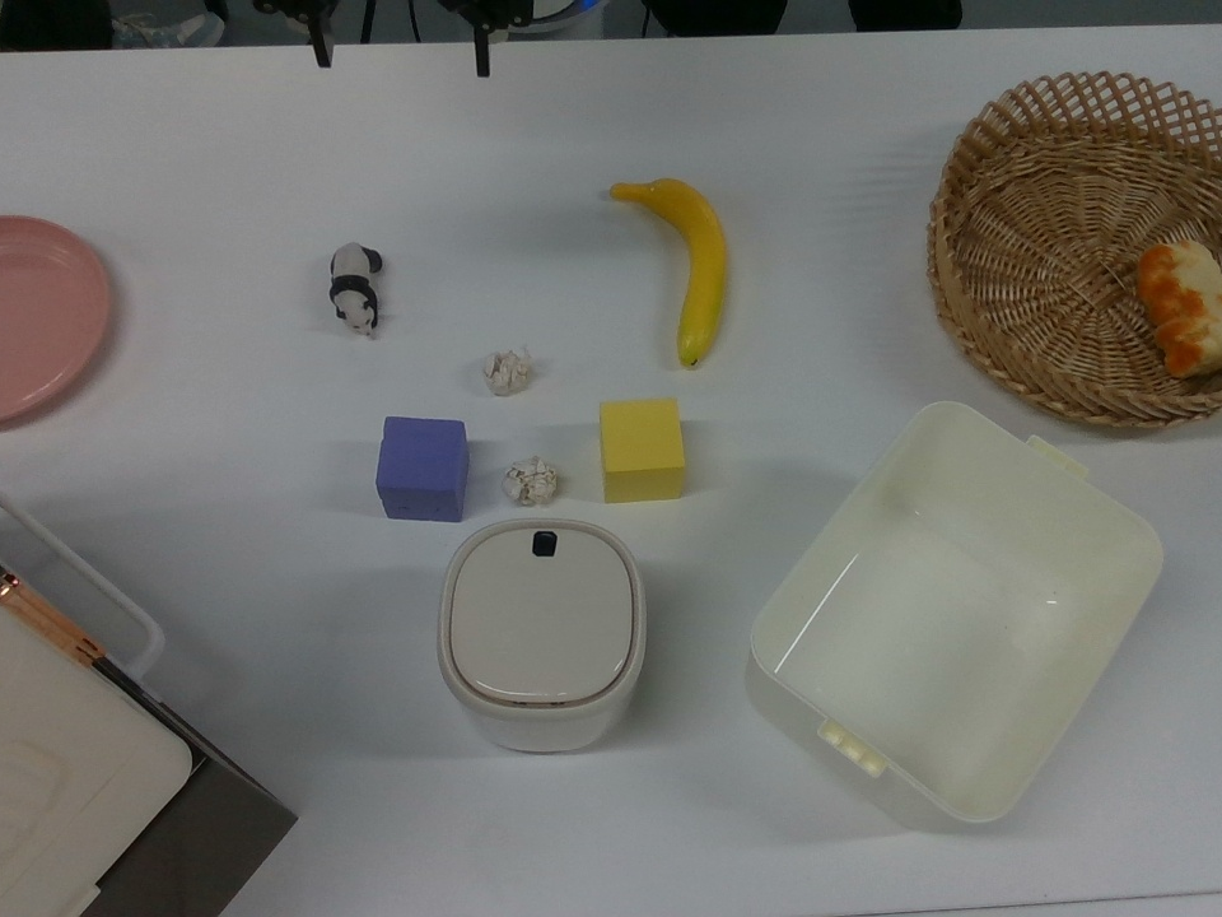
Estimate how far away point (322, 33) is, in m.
0.65
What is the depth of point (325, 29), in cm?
65.4
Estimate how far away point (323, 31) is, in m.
0.65
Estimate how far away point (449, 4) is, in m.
0.61
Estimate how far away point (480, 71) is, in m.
0.67
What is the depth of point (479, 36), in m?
0.64
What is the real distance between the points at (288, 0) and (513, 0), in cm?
12.6
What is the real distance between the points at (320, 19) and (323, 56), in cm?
2.3
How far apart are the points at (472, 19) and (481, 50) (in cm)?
2.5
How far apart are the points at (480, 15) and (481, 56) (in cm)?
3.3
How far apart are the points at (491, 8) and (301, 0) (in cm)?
10.3
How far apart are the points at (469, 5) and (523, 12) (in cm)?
3.0
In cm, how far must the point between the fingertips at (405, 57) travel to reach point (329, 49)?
4.4
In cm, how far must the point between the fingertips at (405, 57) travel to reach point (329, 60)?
4.4
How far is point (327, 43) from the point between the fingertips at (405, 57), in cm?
4.5
